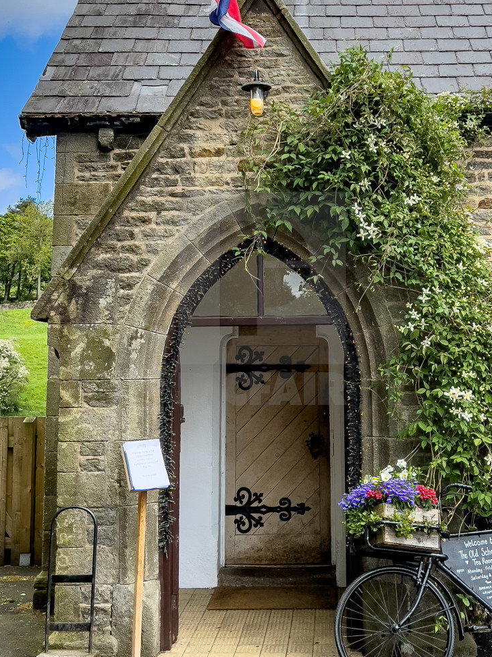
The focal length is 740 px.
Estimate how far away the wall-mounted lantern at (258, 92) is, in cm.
568.0
